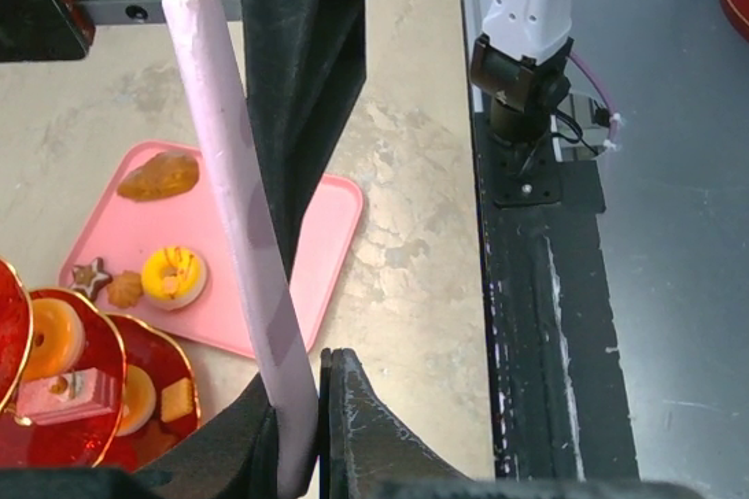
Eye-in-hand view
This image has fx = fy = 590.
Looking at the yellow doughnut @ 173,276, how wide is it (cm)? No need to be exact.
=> Approximately 7cm.
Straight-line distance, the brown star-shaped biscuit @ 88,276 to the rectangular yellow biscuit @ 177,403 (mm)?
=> I get 195mm.
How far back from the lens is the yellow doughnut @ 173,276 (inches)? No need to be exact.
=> 24in from the camera.
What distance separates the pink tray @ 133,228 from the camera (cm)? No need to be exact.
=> It's roughly 68cm from the lens.
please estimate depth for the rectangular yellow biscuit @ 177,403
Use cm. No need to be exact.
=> 55cm, roughly.
